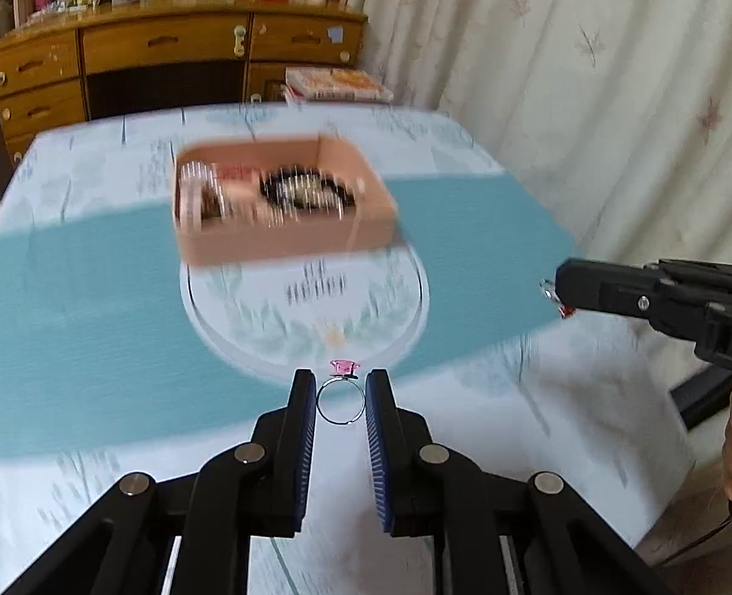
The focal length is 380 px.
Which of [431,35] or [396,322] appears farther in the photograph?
[431,35]

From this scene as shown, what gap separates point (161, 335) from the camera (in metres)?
0.234

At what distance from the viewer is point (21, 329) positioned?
19.6 cm

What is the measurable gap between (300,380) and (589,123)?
0.570 m

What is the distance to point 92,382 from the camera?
0.197m

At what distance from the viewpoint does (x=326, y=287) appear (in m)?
0.297

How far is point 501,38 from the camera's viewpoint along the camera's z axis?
569 mm

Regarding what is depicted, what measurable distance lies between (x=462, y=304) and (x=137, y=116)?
18.78 inches

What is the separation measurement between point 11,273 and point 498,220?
51.5 centimetres

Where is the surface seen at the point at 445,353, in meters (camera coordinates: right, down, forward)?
(0.062, 0.043, 0.285)

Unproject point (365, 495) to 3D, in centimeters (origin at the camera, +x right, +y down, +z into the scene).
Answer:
(0.2, 12.0, 20.5)

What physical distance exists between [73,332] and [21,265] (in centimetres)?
10.6

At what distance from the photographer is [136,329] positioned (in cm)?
23.0

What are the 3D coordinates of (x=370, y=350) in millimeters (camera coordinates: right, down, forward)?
(4, 38, 270)

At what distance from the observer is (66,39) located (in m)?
0.586

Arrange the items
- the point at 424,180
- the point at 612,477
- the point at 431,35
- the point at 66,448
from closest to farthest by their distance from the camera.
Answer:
the point at 66,448 → the point at 612,477 → the point at 424,180 → the point at 431,35

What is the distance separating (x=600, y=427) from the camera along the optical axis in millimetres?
274

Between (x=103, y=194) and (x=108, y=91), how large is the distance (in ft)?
3.144

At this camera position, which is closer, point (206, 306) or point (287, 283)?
point (206, 306)

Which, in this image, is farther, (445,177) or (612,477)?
(445,177)

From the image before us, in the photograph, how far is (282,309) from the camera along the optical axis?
27.4 centimetres

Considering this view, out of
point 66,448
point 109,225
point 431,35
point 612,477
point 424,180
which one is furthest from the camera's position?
point 431,35

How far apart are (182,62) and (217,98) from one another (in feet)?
0.737
